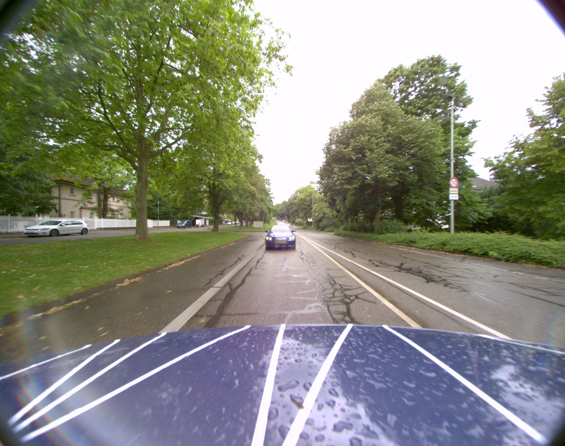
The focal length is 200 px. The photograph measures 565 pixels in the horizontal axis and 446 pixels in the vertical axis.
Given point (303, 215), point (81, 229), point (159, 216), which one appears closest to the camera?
point (81, 229)

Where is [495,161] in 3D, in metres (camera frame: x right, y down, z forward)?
(14.18, -4.25, 13.28)

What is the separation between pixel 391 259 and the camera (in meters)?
9.08

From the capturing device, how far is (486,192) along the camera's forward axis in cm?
2430

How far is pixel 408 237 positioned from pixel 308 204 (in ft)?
114

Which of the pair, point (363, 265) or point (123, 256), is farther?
point (123, 256)

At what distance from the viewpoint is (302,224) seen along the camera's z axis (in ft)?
246

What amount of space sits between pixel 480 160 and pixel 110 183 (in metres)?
38.5

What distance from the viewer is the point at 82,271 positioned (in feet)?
21.1

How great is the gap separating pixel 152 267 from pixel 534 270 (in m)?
14.2

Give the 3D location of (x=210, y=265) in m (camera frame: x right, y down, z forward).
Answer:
(-3.13, 1.71, 8.50)

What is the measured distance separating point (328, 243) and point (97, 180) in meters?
33.2

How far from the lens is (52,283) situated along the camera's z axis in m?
5.30

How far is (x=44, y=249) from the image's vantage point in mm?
9135

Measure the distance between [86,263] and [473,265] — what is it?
49.4 ft

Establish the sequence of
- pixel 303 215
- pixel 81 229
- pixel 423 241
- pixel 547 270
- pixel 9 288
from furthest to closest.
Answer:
pixel 303 215
pixel 81 229
pixel 423 241
pixel 547 270
pixel 9 288

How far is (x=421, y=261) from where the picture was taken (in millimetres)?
8814

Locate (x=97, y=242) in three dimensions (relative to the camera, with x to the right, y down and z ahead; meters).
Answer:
(-10.98, 1.04, 11.69)

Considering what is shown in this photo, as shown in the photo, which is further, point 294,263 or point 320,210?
point 320,210

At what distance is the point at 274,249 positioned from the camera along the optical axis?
37.7 feet

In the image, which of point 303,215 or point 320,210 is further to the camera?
point 303,215

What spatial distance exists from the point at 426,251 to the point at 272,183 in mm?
41947

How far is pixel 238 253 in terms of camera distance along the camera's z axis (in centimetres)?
1159
